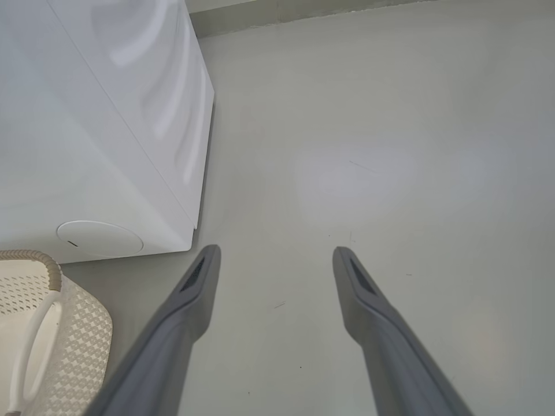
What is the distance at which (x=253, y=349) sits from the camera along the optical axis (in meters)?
0.345

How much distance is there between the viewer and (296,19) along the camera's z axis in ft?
2.607

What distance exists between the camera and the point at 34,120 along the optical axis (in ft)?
0.687

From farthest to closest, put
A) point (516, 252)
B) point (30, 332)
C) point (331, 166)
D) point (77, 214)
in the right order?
1. point (331, 166)
2. point (516, 252)
3. point (77, 214)
4. point (30, 332)

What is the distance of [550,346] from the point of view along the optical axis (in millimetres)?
301

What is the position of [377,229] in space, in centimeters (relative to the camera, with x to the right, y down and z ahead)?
(14.3, 3.1, 41.0)

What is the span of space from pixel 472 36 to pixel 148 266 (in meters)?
0.841

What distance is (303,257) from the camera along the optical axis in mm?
403

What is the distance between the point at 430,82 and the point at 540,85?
7.68 inches

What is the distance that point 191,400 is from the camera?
32.2cm

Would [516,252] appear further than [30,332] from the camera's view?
Yes

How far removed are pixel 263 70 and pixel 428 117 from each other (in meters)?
0.391

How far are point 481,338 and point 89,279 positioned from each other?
0.535 meters

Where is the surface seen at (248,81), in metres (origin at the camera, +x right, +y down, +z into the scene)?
(-0.068, -0.302, 0.672)

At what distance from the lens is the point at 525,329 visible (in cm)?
31.5

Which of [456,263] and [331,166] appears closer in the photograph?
[456,263]

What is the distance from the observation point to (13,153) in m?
0.235

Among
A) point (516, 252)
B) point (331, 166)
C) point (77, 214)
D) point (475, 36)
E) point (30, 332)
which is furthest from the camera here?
point (475, 36)

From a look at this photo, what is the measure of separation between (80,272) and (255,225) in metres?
0.291

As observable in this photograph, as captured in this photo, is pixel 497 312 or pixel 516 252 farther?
pixel 516 252

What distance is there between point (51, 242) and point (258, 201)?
300mm

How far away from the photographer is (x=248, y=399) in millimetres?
316

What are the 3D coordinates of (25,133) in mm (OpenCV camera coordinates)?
(-207, -62, 218)
